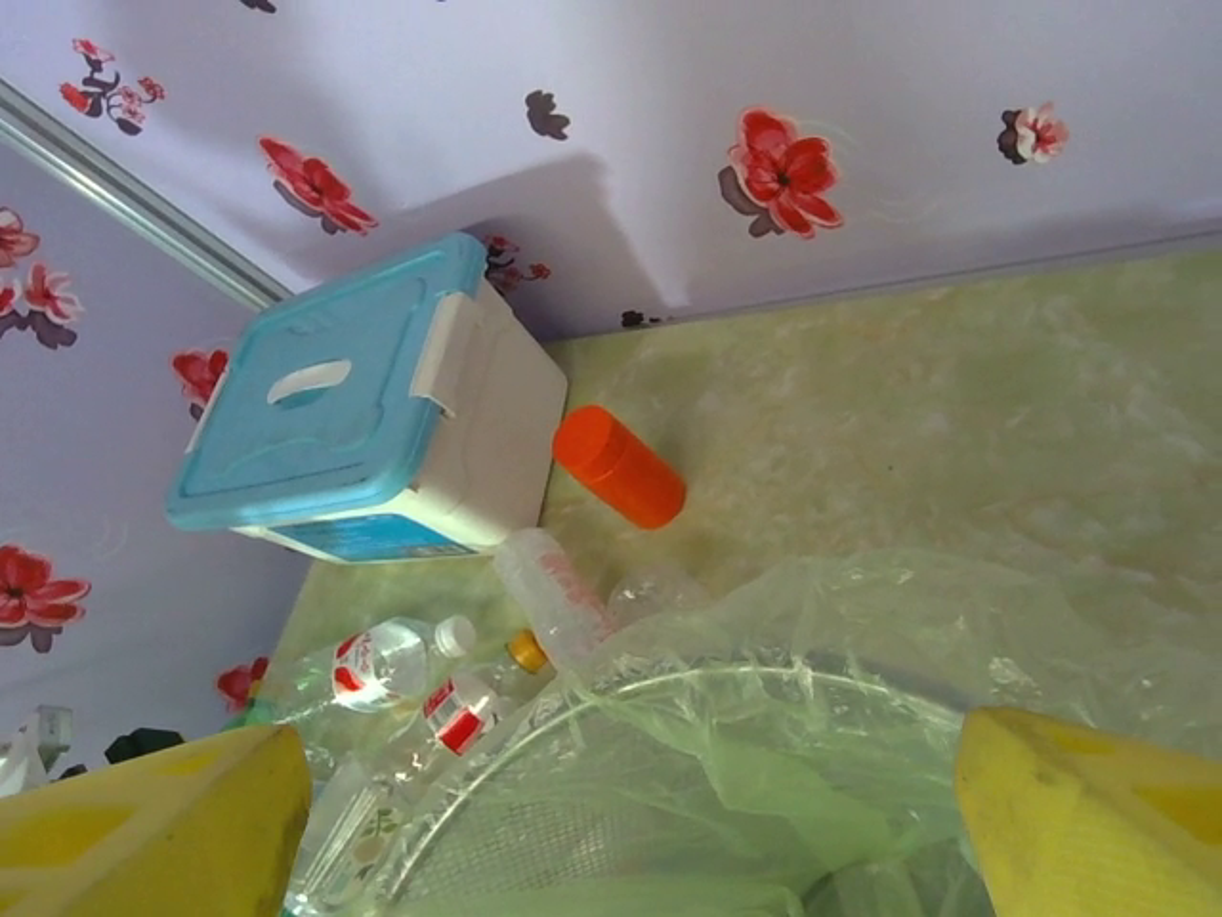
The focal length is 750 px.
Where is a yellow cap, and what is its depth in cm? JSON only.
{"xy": [524, 648], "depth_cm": 55.4}
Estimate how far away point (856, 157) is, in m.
0.496
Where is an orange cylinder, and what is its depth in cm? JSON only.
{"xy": [596, 447], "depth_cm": 50.9}
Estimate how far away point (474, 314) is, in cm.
57.4
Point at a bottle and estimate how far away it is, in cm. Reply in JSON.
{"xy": [566, 616], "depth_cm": 53.3}
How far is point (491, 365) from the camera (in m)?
0.605
